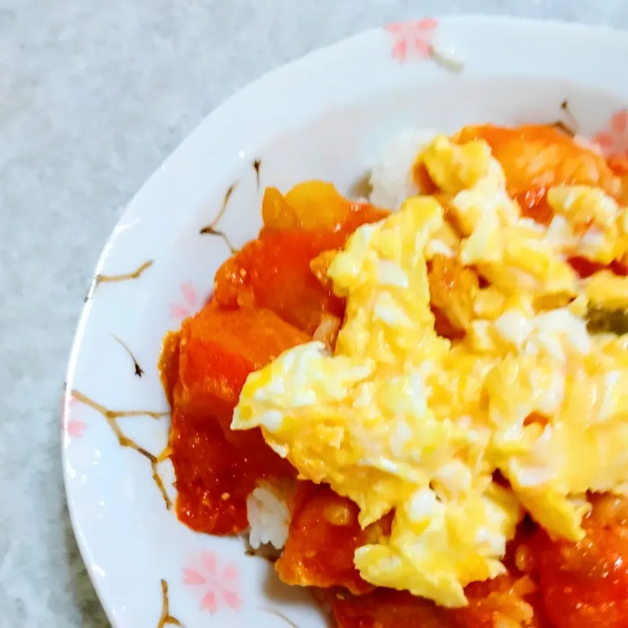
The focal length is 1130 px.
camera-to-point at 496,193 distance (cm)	31
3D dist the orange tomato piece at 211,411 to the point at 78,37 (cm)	16
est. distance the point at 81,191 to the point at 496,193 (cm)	14
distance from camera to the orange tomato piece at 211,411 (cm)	30
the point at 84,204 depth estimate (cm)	37
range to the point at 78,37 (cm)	39
